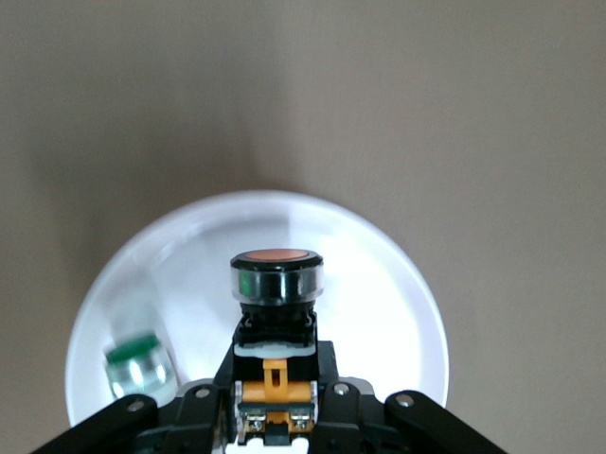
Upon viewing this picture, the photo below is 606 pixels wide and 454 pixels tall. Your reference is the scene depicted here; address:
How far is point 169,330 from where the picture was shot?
0.182 metres

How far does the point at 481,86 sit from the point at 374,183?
77 millimetres

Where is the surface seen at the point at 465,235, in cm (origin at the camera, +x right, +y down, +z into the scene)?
(8.7, 0.4, 19.9)

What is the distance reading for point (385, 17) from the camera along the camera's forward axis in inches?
7.34

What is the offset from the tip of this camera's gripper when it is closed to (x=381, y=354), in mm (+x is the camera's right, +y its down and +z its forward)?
(51, 6, 28)

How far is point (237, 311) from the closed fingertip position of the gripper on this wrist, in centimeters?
3.6

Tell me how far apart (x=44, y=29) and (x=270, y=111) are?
0.113 m

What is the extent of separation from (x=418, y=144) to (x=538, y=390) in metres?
0.158

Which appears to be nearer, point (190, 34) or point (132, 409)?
point (132, 409)

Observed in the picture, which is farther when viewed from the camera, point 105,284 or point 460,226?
point 460,226

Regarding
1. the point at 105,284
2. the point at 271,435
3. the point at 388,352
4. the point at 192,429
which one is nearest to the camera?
the point at 192,429

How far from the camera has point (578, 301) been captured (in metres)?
0.207

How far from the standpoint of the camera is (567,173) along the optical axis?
0.660 ft

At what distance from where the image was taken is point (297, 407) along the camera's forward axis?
123 millimetres

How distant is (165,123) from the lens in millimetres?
180

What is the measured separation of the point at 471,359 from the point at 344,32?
18.9 centimetres

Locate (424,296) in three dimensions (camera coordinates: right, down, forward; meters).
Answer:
(0.059, 0.034, 0.182)

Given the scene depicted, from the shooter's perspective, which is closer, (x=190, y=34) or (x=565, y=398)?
(x=190, y=34)

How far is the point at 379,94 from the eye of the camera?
0.189 metres

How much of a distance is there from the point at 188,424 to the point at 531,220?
0.196m

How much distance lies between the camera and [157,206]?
18.2cm

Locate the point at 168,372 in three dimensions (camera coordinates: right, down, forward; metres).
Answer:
(-0.066, 0.069, 0.175)

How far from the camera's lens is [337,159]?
0.189 meters

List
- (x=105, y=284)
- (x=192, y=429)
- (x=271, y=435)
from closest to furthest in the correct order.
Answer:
(x=192, y=429) → (x=271, y=435) → (x=105, y=284)

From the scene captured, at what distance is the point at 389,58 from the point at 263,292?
0.139 meters

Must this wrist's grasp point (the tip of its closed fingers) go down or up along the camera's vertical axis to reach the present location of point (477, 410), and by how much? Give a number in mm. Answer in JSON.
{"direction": "down", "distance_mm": 44}

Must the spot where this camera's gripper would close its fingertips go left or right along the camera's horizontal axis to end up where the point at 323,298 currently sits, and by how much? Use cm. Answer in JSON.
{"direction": "right", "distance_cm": 2.0}
